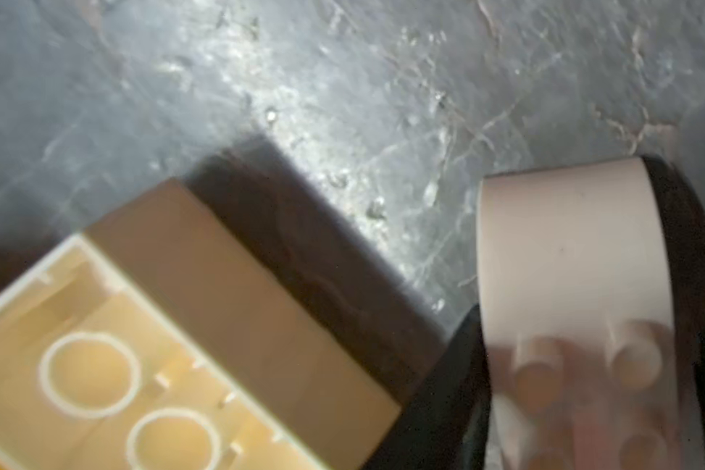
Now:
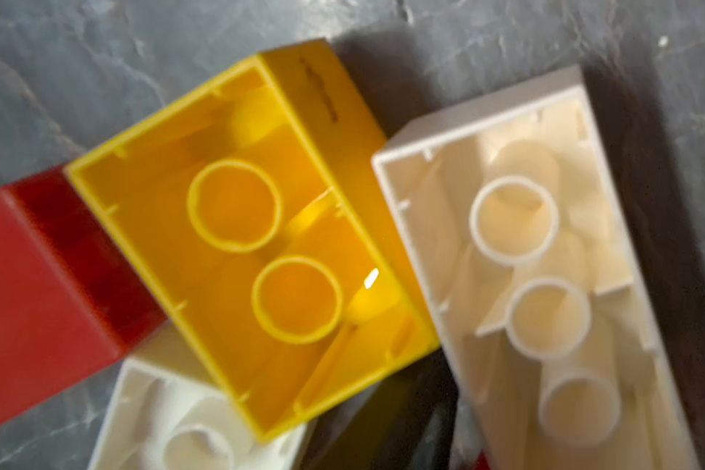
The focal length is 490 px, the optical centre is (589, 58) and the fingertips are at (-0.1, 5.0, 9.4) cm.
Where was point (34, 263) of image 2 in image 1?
out of view
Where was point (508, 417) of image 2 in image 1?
out of view
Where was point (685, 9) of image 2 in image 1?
[278, 76]
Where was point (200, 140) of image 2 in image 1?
out of view
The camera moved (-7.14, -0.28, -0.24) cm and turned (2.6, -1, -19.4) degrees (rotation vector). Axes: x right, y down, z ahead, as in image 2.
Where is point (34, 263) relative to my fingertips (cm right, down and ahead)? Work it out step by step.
In image 1: out of view, so can't triangulate
Estimated depth ≈ 7.8 cm
Right of the camera ≈ -8.9 cm
Down from the camera ≈ 3.1 cm
From the fingertips = (right, down, depth) − fingertips = (-8.9, 3.1, 7.8) − (-0.1, 5.0, 9.4) = (-8.8, -1.9, -1.6) cm
Is that point where the fingertips would close? no
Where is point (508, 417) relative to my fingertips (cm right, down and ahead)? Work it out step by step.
In image 1: out of view, so can't triangulate
Estimated depth ≈ 7.9 cm
Right of the camera ≈ -1.3 cm
Down from the camera ≈ 5.4 cm
From the fingertips = (right, down, depth) − fingertips = (-1.3, 5.4, 7.9) − (-0.1, 5.0, 9.4) = (-1.2, 0.4, -1.5) cm
Is that point where the fingertips would close? yes
